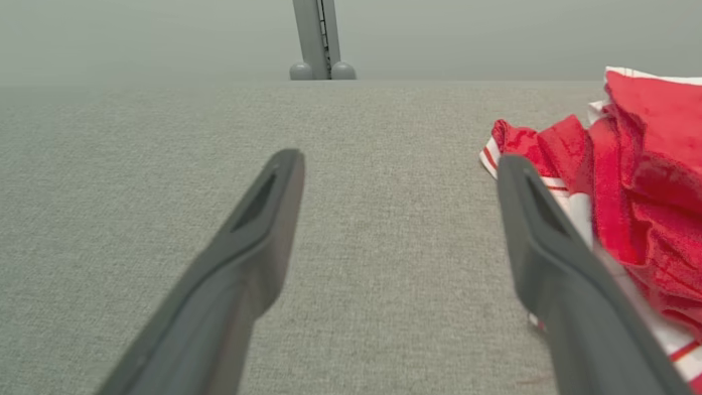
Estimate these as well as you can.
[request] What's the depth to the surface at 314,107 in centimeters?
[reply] 44.7 cm
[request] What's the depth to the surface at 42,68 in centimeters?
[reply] 93.4 cm
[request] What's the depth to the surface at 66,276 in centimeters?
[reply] 30.9 cm
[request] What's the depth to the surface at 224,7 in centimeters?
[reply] 78.8 cm
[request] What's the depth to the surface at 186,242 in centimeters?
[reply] 31.9 cm
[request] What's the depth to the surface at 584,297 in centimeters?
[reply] 7.2 cm
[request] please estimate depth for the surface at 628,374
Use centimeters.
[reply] 6.2 cm
